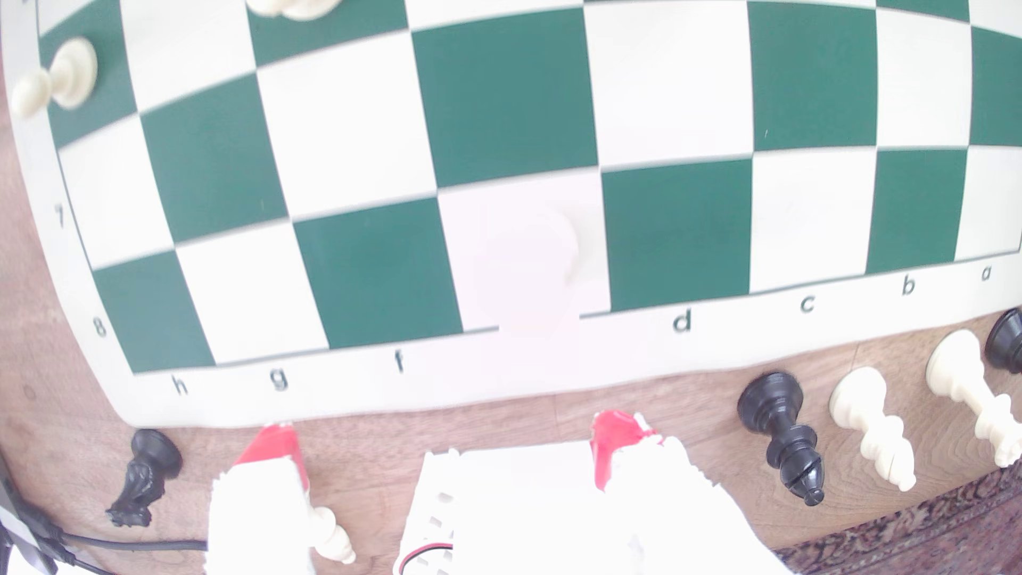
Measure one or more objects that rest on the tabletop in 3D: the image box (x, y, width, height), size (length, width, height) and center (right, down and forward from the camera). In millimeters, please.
- black chess piece: [737, 372, 87, 134]; [19, 12, 40]; [72, 38, 159] mm

